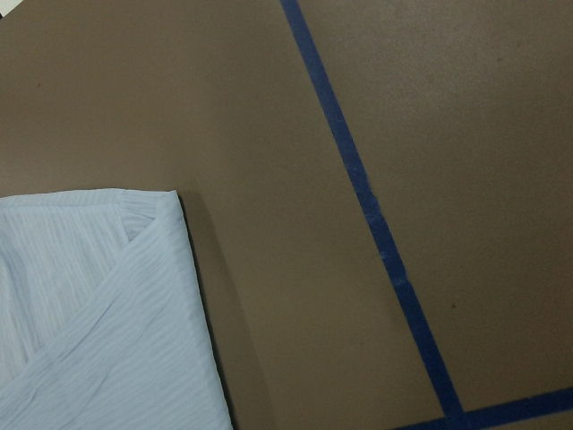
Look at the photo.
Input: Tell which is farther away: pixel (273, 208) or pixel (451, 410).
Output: pixel (273, 208)
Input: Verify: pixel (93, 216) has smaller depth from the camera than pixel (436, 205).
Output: no
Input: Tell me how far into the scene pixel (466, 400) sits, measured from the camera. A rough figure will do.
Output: roughly 22 cm
